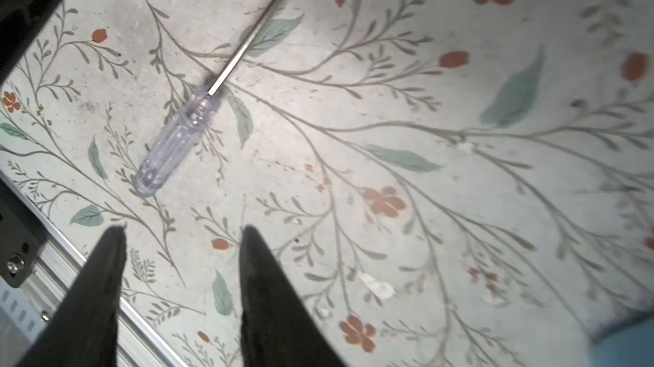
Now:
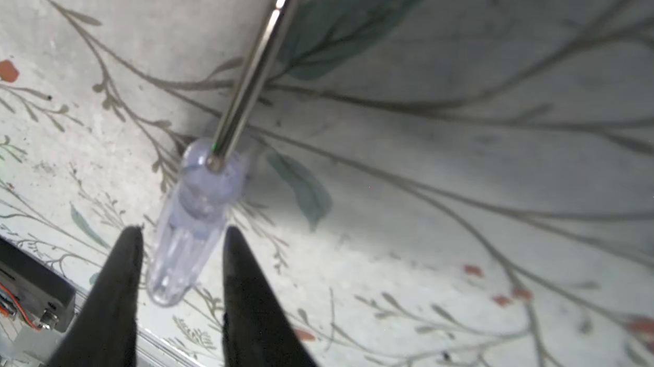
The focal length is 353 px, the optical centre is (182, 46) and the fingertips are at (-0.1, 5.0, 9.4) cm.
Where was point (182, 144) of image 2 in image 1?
[187, 89]
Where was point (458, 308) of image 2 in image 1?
[303, 198]
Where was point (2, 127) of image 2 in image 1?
[72, 73]
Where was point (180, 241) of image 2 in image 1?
[173, 139]
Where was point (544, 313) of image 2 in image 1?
[336, 194]
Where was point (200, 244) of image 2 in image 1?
[182, 143]
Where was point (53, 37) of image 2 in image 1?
[139, 20]
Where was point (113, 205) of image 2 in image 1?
[126, 137]
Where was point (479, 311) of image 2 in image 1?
[311, 198]
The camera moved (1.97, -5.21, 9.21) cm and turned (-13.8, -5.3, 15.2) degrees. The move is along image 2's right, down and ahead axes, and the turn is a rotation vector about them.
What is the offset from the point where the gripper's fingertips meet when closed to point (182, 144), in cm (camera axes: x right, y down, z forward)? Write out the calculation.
In image 1: (187, 89)
Lens distortion: small
With the camera's turn undone = (187, 89) rotated by (13.8, 5.3, -15.2) degrees = (219, -3)
Disparity in y = -3 − 144 = -147 px
Pixels from centre = -3 − 46 = -49 px
Depth = (focal length × move down − pixels from centre × move ahead) / disparity = (353 × (-5.21) − (-49) × 9.21) / (-147) = (-1839.13 − (-451.29)) / (-147) = -1387.84 / (-147) = 9.4 cm
Right of the camera = (x − centre x) × depth / focal length = (182 − 182) × 9.4 / 353 = 0.0 cm
Down from the camera = (y − centre y) × depth / focal length = (144 − 46) × 9.4 / 353 = 2.6 cm
From the fingertips = (right, down, depth) − fingertips = (0.0, 2.6, 9.4) − (-0.1, 5.0, 9.4) = (0.1, -2.4, 0.0) cm
Would the fingertips close on that exact spot? no
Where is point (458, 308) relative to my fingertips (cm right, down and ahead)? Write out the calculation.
In image 1: (303, 198)
Lens distortion: small
With the camera's turn undone = (303, 198) rotated by (13.8, 5.3, -15.2) degrees = (356, 70)
Disparity in y = 70 − 308 = -238 px
Pixels from centre = 70 − 46 = 24 px
Depth = (focal length × move down − pixels from centre × move ahead) / disparity = (353 × (-5.21) − 24 × 9.21) / (-238) = (-1839.13 − 221.04) / (-238) = -2060.17 / (-238) = 8.7 cm
Right of the camera ≈ 6.8 cm
Down from the camera ≈ 6.0 cm
From the fingertips = (right, down, depth) − fingertips = (6.8, 6.0, 8.7) − (-0.1, 5.0, 9.4) = (6.9, 1.0, -0.7) cm
Would the fingertips close on that exact spot? no
